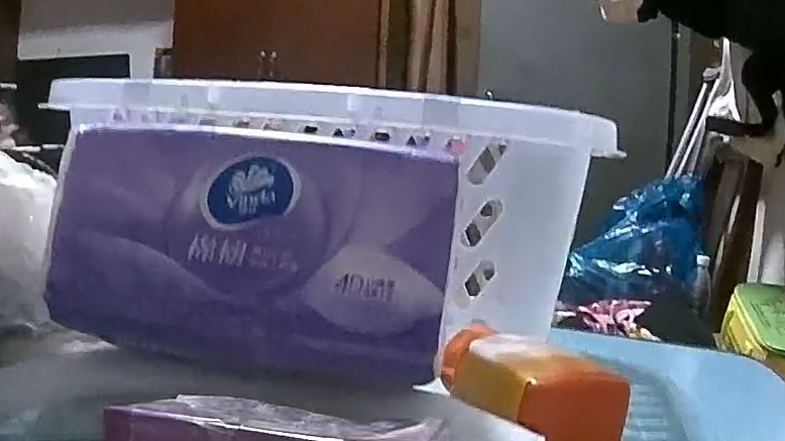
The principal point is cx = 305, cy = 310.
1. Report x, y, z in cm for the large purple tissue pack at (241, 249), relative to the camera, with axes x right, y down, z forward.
(-1.1, -1.0, 21.0)
